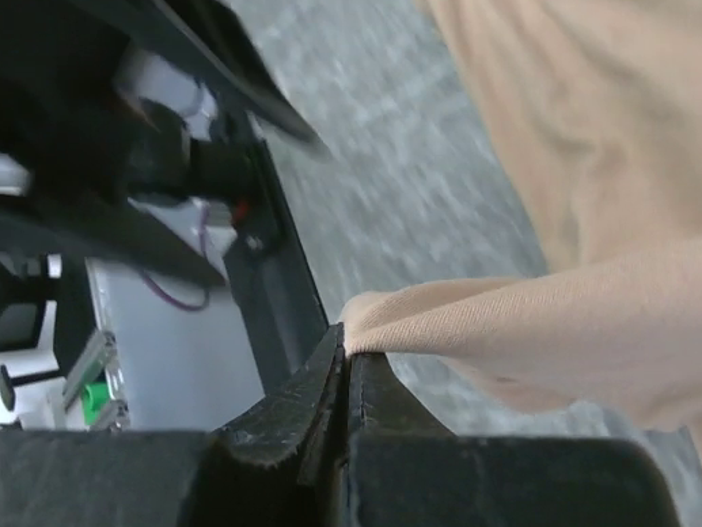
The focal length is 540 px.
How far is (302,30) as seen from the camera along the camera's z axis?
0.52 metres

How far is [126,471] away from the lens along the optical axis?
0.03m

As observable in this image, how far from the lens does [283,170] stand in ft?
1.77

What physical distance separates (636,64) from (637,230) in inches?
3.60

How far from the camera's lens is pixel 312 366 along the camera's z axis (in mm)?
111

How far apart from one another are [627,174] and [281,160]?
34.2 cm

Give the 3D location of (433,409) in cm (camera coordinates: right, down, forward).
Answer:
(6.1, 10.7, 38.6)

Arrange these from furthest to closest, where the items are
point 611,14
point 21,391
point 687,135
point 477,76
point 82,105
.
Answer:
point 21,391 → point 477,76 → point 611,14 → point 687,135 → point 82,105

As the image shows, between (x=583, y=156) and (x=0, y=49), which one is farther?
(x=583, y=156)

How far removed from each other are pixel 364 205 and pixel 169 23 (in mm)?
284

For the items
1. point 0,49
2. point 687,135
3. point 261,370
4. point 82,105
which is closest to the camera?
point 0,49

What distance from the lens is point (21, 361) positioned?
2.07 m

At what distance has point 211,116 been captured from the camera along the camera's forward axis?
0.63m

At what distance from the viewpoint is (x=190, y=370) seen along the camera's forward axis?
0.67 meters

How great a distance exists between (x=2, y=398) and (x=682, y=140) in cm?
228.0

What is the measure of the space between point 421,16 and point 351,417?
0.39 m

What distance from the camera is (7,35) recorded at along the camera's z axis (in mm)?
170

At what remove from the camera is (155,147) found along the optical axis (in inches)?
18.40

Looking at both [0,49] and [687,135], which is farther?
[687,135]

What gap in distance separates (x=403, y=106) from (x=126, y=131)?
0.24m

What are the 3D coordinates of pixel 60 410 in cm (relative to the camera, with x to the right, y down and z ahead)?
(-55.0, 27.9, 102.1)

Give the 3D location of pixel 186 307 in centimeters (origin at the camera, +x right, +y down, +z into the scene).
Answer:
(-20.9, 5.6, 68.9)

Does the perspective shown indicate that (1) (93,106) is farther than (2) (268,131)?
No
